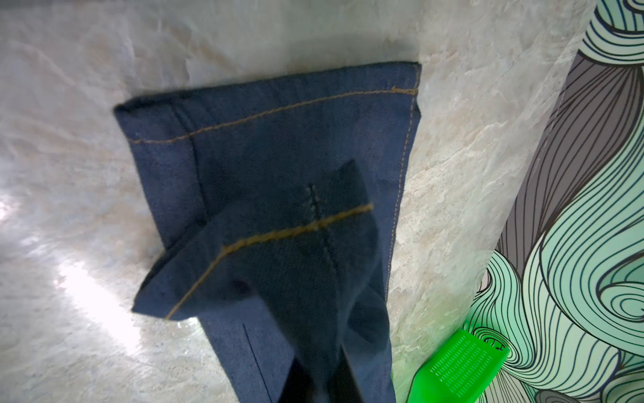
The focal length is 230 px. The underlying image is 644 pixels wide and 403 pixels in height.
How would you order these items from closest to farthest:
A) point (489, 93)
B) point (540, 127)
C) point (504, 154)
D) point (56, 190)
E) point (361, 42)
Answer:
point (56, 190) < point (361, 42) < point (489, 93) < point (504, 154) < point (540, 127)

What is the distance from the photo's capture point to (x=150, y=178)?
9.4cm

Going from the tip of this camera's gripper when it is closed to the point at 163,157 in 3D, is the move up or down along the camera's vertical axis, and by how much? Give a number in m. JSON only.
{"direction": "up", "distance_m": 0.070}

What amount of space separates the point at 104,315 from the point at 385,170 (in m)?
0.179

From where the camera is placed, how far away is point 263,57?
3.92 inches

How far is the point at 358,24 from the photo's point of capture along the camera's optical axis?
0.382 feet

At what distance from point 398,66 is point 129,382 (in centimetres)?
23.7

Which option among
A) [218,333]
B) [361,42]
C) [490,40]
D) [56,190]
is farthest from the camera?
[490,40]

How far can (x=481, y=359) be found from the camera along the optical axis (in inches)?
20.66

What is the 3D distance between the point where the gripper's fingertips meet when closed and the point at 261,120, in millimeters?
92

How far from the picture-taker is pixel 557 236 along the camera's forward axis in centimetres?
38.9

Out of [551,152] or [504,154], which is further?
[551,152]

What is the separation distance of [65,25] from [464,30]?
21.2 cm

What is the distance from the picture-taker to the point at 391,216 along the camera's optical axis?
198mm

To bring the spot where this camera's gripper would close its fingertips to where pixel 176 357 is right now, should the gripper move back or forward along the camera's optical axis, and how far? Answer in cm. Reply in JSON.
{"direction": "forward", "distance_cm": 4.8}

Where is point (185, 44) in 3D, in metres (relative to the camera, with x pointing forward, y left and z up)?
(0.084, 0.049, 0.057)

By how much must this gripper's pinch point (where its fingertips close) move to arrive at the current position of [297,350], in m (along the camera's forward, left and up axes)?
(-0.018, 0.006, 0.006)

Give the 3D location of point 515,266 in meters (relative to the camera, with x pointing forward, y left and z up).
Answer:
(0.467, -0.410, -0.114)

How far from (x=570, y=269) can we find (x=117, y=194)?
0.611 metres

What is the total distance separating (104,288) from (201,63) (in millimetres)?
103

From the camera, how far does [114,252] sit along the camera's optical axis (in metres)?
0.100

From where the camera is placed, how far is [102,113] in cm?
8.0

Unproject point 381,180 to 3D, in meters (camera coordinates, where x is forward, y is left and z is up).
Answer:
(0.168, -0.048, 0.018)

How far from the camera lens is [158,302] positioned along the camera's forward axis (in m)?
0.108

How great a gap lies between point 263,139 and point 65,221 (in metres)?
0.082

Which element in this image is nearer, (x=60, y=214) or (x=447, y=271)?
(x=60, y=214)
